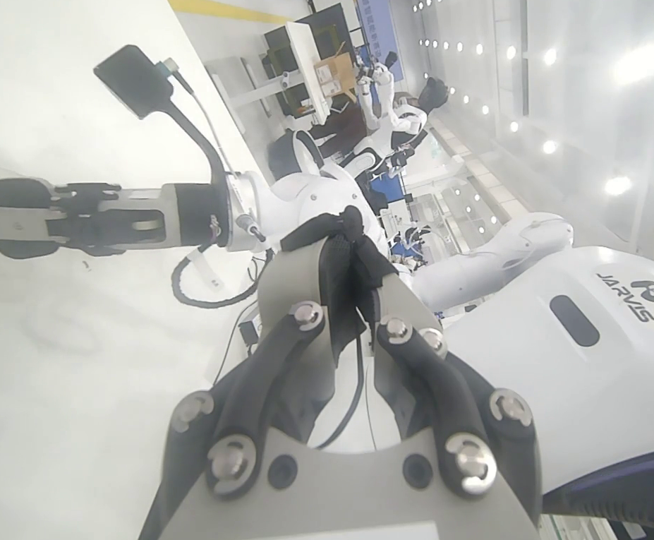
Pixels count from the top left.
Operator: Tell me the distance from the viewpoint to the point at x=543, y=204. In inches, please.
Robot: 180.2 inches
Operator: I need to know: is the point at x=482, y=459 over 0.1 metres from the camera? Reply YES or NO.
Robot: NO
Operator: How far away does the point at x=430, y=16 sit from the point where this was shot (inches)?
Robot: 215.6 inches
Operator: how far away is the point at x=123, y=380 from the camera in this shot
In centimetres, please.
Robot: 37.2 centimetres
